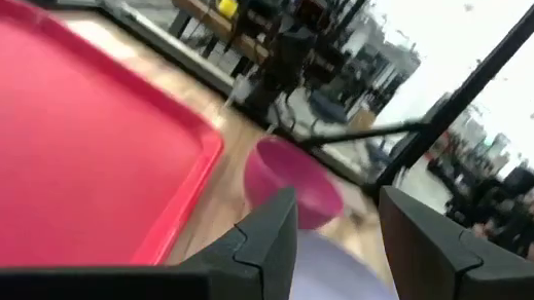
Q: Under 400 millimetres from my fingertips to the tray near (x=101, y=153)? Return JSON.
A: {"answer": true}
